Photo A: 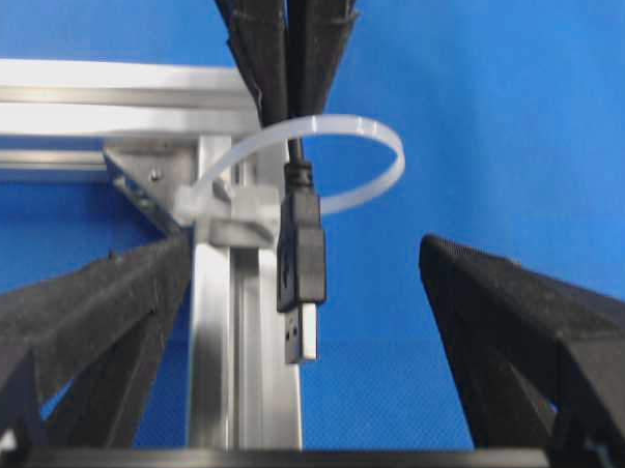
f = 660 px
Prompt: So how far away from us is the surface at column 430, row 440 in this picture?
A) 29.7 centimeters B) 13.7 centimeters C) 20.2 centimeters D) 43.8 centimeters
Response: C) 20.2 centimeters

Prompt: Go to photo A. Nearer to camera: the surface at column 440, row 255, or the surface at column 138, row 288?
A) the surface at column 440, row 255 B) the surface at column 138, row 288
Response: B) the surface at column 138, row 288

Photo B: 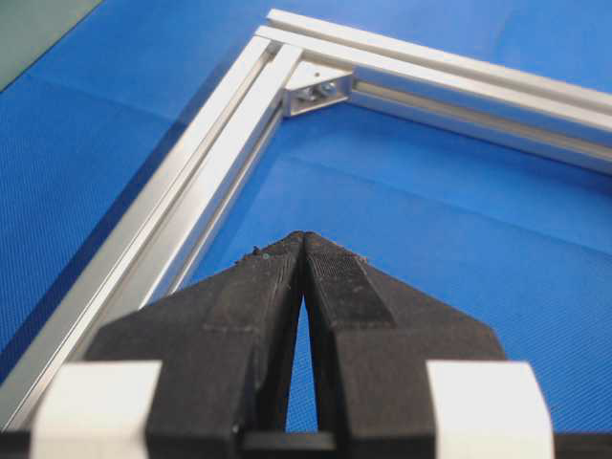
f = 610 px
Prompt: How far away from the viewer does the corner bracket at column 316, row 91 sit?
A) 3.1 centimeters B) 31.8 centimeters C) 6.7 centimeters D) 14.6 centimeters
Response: B) 31.8 centimeters

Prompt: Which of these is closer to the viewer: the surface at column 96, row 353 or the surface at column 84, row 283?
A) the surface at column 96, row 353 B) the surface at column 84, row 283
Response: A) the surface at column 96, row 353

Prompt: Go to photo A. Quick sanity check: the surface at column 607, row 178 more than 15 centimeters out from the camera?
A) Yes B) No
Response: A) Yes

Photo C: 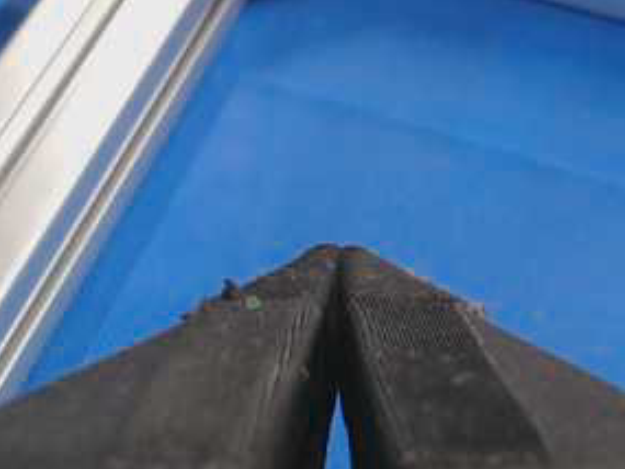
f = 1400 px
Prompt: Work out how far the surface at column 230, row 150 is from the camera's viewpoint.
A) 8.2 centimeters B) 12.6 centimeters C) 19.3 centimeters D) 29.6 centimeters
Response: D) 29.6 centimeters

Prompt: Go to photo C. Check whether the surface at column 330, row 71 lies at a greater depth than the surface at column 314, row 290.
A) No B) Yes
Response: B) Yes

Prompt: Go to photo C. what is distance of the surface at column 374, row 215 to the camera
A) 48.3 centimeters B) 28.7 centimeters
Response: B) 28.7 centimeters

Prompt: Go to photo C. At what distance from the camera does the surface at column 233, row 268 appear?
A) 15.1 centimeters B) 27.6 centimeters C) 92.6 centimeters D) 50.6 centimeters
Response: B) 27.6 centimeters

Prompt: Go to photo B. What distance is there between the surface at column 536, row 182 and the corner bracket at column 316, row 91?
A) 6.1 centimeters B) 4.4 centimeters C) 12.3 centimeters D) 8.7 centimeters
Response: C) 12.3 centimeters

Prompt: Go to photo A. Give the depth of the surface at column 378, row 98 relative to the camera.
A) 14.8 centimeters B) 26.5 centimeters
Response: B) 26.5 centimeters

